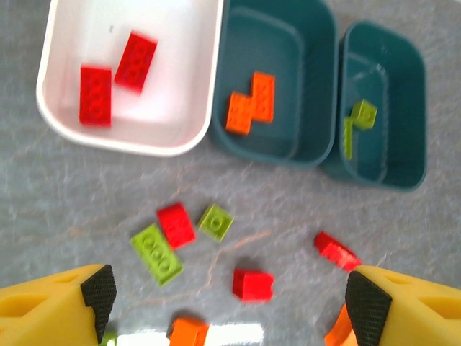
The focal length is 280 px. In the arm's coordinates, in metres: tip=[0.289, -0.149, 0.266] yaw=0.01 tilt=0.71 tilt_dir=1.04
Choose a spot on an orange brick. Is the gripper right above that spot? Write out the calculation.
Orange brick: at (263, 84)
Where the gripper would land: (145, 233)
Offset right in the picture ≈ 0.151 m
Offset up in the picture ≈ 0.198 m
Picture right, in the arm's axes = (cos(yaw), sin(yaw)) = (cos(0.01), sin(0.01)) = (1.000, 0.010)
Picture up, in the arm's axes = (-sin(yaw), cos(yaw)) = (-0.010, 1.000)
Move = offset right × picture right + offset up × picture up = 0.151 × (1.000, 0.010) + 0.198 × (-0.010, 1.000) = (0.149, 0.200) m
Goal = tip + move = (0.289, -0.149) + (0.149, 0.200) = (0.438, 0.051) m
Length of the move = √(0.149² + 0.200²) = 0.249 m
Lined up (within 0.02 m)? 0.249 ≥ 0.02, so no
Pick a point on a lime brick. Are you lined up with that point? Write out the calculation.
Lime brick: at (153, 248)
Where the gripper would land: (145, 233)
Offset right in the picture ≈ 0.010 m
Offset up in the picture ≈ -0.016 m
Picture right, in the arm's axes = (cos(yaw), sin(yaw)) = (cos(0.01), sin(0.01)) = (1.000, 0.010)
Picture up, in the arm's axes = (-sin(yaw), cos(yaw)) = (-0.010, 1.000)
Move = offset right × picture right + offset up × picture up = 0.010 × (1.000, 0.010) + (-0.016) × (-0.010, 1.000) = (0.010, -0.016) m
Goal = tip + move = (0.289, -0.149) + (0.010, -0.016) = (0.299, -0.165) m
Length of the move = √(0.010² + (-0.016)²) = 0.019 m
Lined up (within 0.02 m)? 0.019 < 0.02, so yes
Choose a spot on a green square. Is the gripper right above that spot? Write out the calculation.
Green square: at (215, 223)
Where the gripper would land: (145, 233)
Offset right in the picture ≈ 0.080 m
Offset up in the picture ≈ 0.011 m
Picture right, in the arm's axes = (cos(yaw), sin(yaw)) = (cos(0.01), sin(0.01)) = (1.000, 0.010)
Picture up, in the arm's axes = (-sin(yaw), cos(yaw)) = (-0.010, 1.000)
Move = offset right × picture right + offset up × picture up = 0.080 × (1.000, 0.010) + 0.011 × (-0.010, 1.000) = (0.080, 0.012) m
Goal = tip + move = (0.289, -0.149) + (0.080, 0.012) = (0.369, -0.137) m
Length of the move = √(0.080² + 0.012²) = 0.081 m
Lined up (within 0.02 m)? 0.081 ≥ 0.02, so no
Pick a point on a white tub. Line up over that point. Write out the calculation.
White tub: at (163, 122)
Where the gripper would land: (145, 233)
Offset right in the picture ≈ 0.019 m
Offset up in the picture ≈ 0.134 m
Picture right, in the arm's axes = (cos(yaw), sin(yaw)) = (cos(0.01), sin(0.01)) = (1.000, 0.010)
Picture up, in the arm's axes = (-sin(yaw), cos(yaw)) = (-0.010, 1.000)
Move = offset right × picture right + offset up × picture up = 0.019 × (1.000, 0.010) + 0.134 × (-0.010, 1.000) = (0.018, 0.134) m
Goal = tip + move = (0.289, -0.149) + (0.018, 0.134) = (0.307, -0.015) m
Length of the move = √(0.018² + 0.134²) = 0.135 m
Lined up already (within 0.02 m)? 0.135 ≥ 0.02, so no
